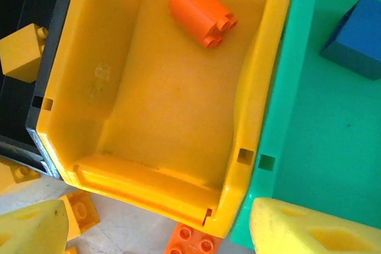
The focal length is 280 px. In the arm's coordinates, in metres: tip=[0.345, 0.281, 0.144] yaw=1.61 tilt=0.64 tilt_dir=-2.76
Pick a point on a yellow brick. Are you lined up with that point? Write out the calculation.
Yellow brick: at (21, 53)
Spot straight below the gripper: (198, 176)
Offset right in the picture ~ -0.135 m
Offset up in the picture ~ 0.099 m
Picture right, in the arm's axes = (cos(yaw), sin(yaw)) = (cos(1.61), sin(1.61)) = (-0.039, 0.999)
Picture up, in the arm's axes = (-sin(yaw), cos(yaw)) = (-0.999, -0.039)
Move = offset right * picture right + offset up * picture up = -0.135 * (-0.039, 0.999) + 0.099 * (-0.999, -0.039) = (-0.094, -0.139) m
Target = tip + move = (0.345, 0.281) + (-0.094, -0.139) = (0.251, 0.142) m
Length of the move = sqrt((-0.094)**2 + (-0.139)**2) = 0.168 m
Lined up (within 0.02 m)? 0.168 >= 0.02, so no
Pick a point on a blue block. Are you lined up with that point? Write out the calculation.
Blue block: at (358, 38)
Spot straight below the gripper: (198, 176)
Offset right in the picture ~ 0.100 m
Offset up in the picture ~ 0.083 m
Picture right, in the arm's axes = (cos(yaw), sin(yaw)) = (cos(1.61), sin(1.61)) = (-0.039, 0.999)
Picture up, in the arm's axes = (-sin(yaw), cos(yaw)) = (-0.999, -0.039)
Move = offset right * picture right + offset up * picture up = 0.100 * (-0.039, 0.999) + 0.083 * (-0.999, -0.039) = (-0.087, 0.097) m
Target = tip + move = (0.345, 0.281) + (-0.087, 0.097) = (0.258, 0.378) m
Length of the move = sqrt((-0.087)**2 + 0.097**2) = 0.130 m
Lined up (within 0.02 m)? 0.130 >= 0.02, so no
